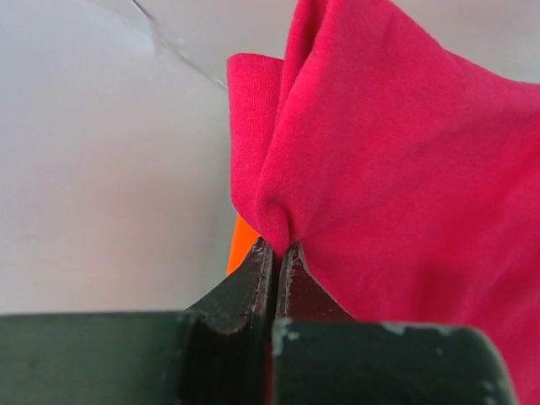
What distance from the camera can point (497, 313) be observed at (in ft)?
0.677

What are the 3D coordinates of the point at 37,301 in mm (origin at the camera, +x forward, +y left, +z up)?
(301, 185, -79)

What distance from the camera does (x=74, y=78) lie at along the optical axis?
0.307 m

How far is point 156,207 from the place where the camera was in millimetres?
376

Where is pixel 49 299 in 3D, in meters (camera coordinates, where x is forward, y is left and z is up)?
(0.307, 0.180, -0.080)

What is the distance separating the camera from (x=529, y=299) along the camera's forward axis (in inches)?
8.14

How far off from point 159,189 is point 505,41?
32.5 centimetres

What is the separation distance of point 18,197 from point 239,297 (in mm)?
271

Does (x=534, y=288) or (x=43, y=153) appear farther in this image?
(x=43, y=153)

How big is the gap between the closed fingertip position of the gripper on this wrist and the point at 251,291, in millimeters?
59

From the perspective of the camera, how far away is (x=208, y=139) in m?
0.422

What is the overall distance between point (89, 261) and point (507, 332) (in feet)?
1.067

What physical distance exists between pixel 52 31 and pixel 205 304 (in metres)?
0.303

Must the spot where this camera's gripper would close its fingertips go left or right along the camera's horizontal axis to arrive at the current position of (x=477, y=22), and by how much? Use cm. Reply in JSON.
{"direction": "right", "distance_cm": 14.0}

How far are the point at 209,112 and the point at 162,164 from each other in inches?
3.39

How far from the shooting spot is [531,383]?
203 mm

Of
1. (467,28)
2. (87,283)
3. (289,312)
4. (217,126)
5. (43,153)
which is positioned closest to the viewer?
(289,312)

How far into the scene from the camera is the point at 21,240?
0.951ft

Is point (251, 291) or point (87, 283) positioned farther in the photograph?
point (87, 283)

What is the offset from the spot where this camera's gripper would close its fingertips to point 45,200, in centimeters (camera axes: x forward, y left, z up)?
(15.0, 18.2, 2.0)

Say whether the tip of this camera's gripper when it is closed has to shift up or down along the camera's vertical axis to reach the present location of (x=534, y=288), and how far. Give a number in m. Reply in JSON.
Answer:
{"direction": "down", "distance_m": 0.033}

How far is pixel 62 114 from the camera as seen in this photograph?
30.3cm

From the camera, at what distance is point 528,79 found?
0.274 m

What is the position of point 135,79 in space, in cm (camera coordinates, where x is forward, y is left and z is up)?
(34.8, 12.4, 11.4)

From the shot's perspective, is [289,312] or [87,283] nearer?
[289,312]

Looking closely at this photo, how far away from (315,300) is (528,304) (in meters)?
0.195

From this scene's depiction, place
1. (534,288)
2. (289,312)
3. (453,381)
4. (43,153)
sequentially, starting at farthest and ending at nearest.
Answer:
(43,153), (534,288), (289,312), (453,381)
